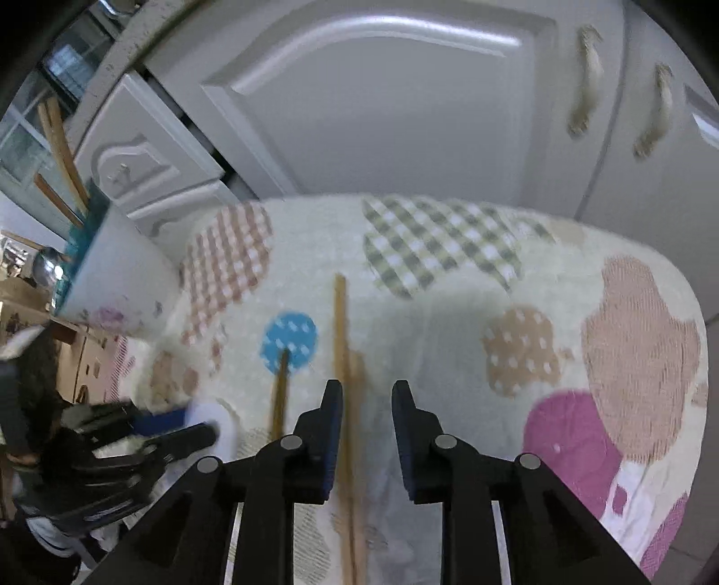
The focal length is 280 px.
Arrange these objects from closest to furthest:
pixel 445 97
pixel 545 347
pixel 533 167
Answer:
pixel 545 347
pixel 445 97
pixel 533 167

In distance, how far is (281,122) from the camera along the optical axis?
0.754 ft

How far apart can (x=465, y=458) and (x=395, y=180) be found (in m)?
0.292

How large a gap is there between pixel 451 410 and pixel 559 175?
0.247 m

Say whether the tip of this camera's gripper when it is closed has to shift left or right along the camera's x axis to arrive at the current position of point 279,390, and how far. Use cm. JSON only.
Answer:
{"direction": "left", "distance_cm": 5.3}

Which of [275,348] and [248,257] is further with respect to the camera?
[248,257]

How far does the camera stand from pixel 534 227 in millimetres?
148

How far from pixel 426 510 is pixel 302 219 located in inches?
8.49

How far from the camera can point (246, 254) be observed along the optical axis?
0.213 meters

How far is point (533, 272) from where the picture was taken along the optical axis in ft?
0.462

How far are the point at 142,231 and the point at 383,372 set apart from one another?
0.714 metres

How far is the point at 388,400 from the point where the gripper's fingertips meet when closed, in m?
0.020

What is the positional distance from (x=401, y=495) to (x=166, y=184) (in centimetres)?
50.7

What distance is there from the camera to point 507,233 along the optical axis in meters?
0.153

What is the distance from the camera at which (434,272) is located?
6.29 inches

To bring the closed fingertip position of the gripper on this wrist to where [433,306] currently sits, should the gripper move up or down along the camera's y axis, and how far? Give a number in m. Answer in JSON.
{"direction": "up", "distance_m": 0.044}

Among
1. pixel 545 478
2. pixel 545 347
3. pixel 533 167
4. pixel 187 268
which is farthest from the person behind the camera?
pixel 187 268

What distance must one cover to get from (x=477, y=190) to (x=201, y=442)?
1.115 ft

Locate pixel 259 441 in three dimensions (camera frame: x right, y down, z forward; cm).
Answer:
(-6.5, 7.7, 15.4)

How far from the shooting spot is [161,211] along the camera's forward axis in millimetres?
400

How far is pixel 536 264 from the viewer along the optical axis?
141mm

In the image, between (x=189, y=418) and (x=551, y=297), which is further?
(x=189, y=418)

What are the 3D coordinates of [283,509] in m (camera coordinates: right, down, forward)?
(-0.019, 0.045, 0.052)

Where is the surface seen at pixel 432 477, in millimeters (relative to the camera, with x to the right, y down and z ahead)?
(20, 45, 68)

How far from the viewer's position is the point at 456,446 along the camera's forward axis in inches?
2.95

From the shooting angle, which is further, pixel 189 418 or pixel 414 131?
pixel 414 131

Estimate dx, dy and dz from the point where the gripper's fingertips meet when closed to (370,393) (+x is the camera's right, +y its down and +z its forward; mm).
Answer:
(3, 4, 18)
